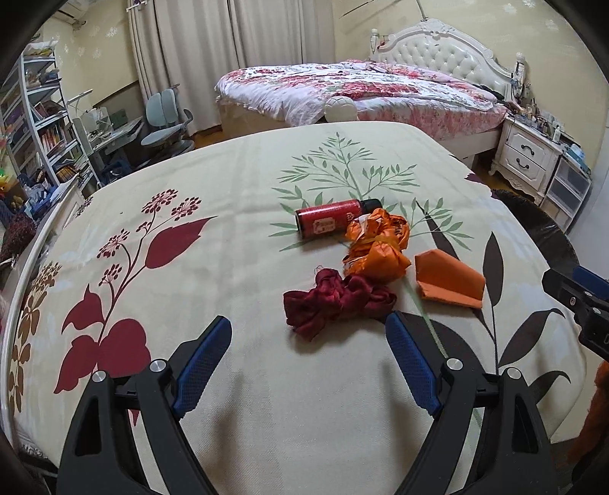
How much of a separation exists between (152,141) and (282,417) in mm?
2382

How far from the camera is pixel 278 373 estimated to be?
0.124 meters

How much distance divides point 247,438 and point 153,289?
0.471 feet

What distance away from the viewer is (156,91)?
5.520 feet

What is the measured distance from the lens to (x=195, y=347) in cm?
8.5

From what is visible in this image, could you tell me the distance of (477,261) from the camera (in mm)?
163

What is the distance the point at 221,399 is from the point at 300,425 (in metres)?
0.049

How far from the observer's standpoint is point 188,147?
78.09 inches

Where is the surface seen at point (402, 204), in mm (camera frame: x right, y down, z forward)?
(96, -52, 216)

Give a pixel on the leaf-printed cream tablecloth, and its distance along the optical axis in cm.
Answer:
(235,236), 20.2 cm

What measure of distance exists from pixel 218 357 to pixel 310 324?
54mm

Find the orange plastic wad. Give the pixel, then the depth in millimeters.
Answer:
[377,247], 136 millimeters

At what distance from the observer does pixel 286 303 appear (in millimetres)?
129

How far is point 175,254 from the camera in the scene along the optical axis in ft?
0.643

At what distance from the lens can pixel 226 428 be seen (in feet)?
0.331

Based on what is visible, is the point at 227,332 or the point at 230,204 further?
the point at 230,204

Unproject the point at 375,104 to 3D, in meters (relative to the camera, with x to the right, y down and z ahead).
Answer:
(0.227, -0.493, 0.623)

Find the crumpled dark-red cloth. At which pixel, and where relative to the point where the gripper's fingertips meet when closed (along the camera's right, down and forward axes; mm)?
(335, 299), offset (17, -11, -3)

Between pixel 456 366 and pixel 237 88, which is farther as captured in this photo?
pixel 237 88

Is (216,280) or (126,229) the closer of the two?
(216,280)
